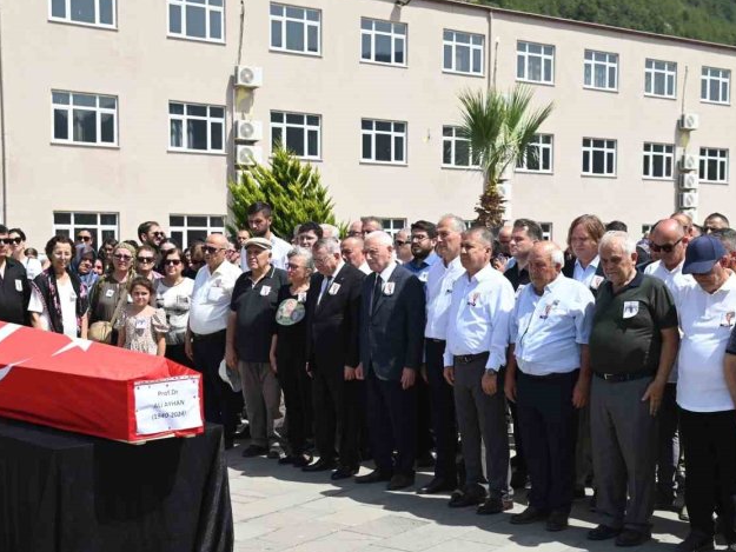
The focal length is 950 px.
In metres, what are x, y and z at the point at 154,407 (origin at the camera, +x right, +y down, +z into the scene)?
(-1.06, 0.66, 4.79)

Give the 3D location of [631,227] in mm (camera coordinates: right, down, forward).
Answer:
(9801, -1795, 34810)

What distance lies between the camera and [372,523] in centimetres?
647

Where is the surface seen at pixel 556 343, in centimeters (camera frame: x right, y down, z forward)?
(125, 44, 623)

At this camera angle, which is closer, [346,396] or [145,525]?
[145,525]

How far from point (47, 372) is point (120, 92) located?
70.9 ft

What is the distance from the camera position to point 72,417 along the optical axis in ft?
16.0

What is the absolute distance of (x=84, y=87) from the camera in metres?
24.8

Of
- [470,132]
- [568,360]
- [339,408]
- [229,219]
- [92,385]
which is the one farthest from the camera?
[229,219]

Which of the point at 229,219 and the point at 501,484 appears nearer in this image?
the point at 501,484

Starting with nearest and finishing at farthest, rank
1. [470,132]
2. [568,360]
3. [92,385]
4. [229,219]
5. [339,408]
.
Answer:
[92,385] → [568,360] → [339,408] → [470,132] → [229,219]

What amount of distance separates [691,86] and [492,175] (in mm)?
18206

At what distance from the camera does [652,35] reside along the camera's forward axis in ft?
113

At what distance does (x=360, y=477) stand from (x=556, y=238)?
2661 cm

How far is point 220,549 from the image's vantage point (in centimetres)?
521

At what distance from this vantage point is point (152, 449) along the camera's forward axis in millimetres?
4958

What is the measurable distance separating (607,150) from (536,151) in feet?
12.8

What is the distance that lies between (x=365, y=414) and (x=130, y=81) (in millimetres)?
19584

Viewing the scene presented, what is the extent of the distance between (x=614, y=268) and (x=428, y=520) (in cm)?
217

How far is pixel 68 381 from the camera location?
4878 mm

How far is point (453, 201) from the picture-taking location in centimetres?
3109

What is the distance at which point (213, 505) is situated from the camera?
17.1ft
